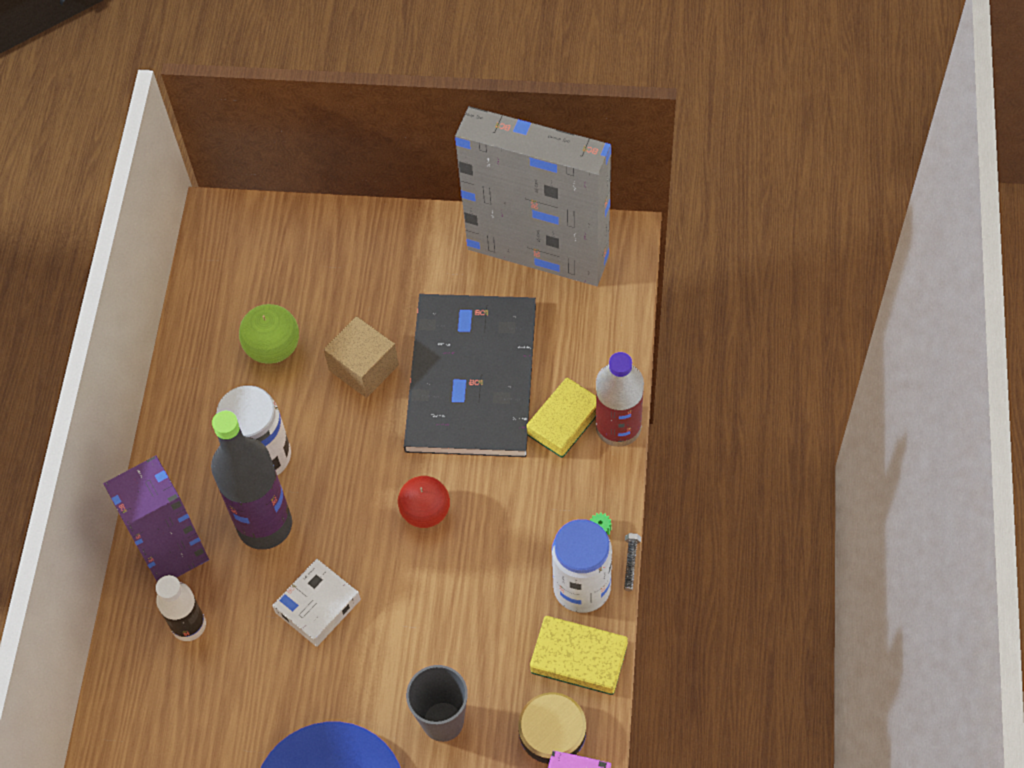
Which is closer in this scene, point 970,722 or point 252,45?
point 970,722

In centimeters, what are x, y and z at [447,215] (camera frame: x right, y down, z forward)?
(-9.6, -25.0, 263.7)

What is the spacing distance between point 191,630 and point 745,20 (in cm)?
211.2

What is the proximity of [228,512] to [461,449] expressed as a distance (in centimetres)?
32.8

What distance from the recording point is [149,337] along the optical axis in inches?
99.25

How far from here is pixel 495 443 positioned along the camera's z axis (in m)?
2.431

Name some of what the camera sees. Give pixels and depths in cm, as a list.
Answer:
- bottle [619, 401]: 233.0 cm

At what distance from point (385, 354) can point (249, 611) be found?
398 mm

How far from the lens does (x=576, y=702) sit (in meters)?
2.238

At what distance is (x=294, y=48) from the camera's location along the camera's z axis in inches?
151.90

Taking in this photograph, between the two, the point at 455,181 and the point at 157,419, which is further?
the point at 455,181

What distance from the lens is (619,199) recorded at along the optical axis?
2741 millimetres

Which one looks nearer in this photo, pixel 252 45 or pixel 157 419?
pixel 157 419

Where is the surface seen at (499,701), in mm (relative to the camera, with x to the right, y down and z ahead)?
(-16, 407, 2275)

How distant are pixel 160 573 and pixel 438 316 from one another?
53.4 centimetres

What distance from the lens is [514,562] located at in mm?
2367

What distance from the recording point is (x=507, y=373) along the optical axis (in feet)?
8.146

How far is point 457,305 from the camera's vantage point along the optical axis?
2539 millimetres
